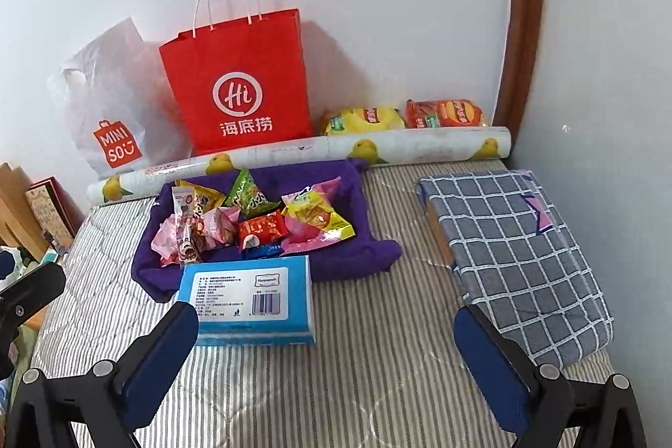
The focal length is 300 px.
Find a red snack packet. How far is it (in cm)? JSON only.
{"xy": [259, 231], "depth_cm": 39.2}
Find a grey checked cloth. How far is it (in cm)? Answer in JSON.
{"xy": [519, 264], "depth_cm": 34.2}
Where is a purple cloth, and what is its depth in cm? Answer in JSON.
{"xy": [357, 257], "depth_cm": 36.3}
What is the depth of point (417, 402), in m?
0.267
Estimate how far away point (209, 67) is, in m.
0.409
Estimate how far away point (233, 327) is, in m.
0.287
